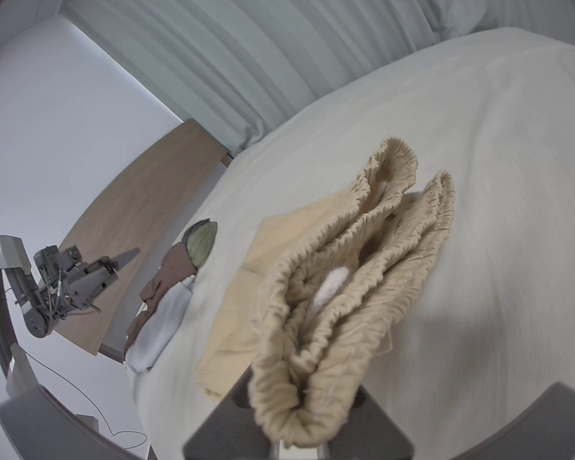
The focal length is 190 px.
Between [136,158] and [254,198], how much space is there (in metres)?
1.012

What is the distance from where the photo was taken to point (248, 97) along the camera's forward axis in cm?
104.3

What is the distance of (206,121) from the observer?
1.183 m

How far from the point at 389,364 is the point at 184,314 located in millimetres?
421

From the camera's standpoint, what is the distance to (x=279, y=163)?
548 millimetres

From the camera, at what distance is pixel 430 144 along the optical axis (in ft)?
0.630

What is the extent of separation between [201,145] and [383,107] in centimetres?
124.9

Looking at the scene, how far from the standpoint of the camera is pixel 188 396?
0.201 m

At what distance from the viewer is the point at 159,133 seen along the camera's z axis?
1.079 meters

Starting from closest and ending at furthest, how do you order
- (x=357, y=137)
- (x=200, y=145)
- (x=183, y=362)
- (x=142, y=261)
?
(x=183, y=362) → (x=357, y=137) → (x=142, y=261) → (x=200, y=145)

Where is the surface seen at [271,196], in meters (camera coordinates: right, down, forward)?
(-0.037, -0.076, 0.427)

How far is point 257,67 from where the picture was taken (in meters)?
0.877

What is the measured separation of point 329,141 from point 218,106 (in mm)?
1078

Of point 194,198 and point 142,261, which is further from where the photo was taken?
point 194,198

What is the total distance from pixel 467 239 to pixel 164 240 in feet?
3.763

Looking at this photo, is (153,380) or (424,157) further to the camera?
(153,380)

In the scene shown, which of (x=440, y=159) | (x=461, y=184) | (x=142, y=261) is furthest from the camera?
(x=142, y=261)

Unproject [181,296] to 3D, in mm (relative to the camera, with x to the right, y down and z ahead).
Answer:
(-252, 153, 399)

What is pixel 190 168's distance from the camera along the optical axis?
113.4cm

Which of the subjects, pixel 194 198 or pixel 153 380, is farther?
pixel 194 198

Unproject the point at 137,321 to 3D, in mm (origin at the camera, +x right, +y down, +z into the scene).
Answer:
(-440, 258, 430)

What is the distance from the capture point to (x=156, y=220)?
90.9 cm

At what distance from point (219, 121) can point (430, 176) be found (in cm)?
138.2
